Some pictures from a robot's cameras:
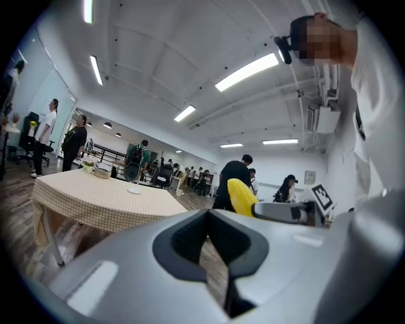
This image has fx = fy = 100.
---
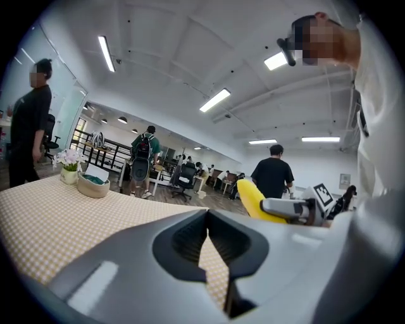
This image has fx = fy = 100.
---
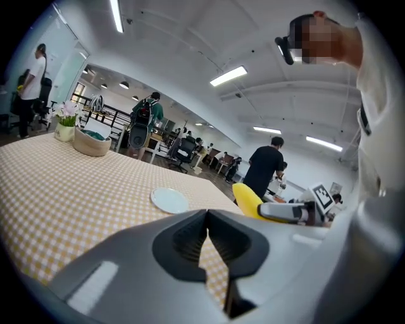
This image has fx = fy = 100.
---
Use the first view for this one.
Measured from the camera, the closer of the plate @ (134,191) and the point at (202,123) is the plate @ (134,191).
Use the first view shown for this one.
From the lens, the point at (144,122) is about 12 feet away.
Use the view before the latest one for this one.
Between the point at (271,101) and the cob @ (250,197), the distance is 11 feet.
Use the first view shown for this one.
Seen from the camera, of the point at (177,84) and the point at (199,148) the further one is the point at (199,148).
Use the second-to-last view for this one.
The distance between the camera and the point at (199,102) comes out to 11 feet.
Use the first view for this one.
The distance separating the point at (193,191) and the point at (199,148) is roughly 9 feet.
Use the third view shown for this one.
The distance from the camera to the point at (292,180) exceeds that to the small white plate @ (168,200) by 9 feet.
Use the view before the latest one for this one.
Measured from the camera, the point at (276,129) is 10 feet away.
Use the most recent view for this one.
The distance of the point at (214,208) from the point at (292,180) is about 15 feet.
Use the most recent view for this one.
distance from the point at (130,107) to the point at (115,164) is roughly 22 feet
